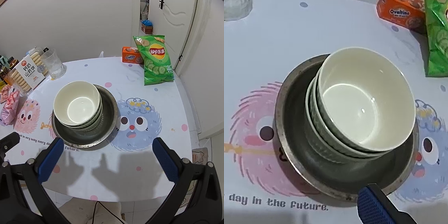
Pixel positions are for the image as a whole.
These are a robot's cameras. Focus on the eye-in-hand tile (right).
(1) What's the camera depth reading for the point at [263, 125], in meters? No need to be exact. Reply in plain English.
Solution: From the viewpoint of this photo, the point at [263, 125] is 0.30 metres away.
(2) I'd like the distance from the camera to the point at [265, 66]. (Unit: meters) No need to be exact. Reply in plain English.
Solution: Along the camera's viewing axis, the point at [265, 66] is 0.34 metres out.
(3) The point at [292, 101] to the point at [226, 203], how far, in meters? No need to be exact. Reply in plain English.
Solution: From the point at [292, 101] to the point at [226, 203] it is 0.14 metres.
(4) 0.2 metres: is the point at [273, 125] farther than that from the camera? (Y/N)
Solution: Y.
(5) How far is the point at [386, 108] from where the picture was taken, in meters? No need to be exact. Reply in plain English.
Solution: The depth of the point at [386, 108] is 0.30 metres.
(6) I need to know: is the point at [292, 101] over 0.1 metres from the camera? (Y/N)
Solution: Y.
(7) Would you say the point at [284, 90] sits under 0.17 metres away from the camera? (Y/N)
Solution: N.
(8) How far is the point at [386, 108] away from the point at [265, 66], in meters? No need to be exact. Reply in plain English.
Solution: The distance from the point at [386, 108] to the point at [265, 66] is 0.18 metres.
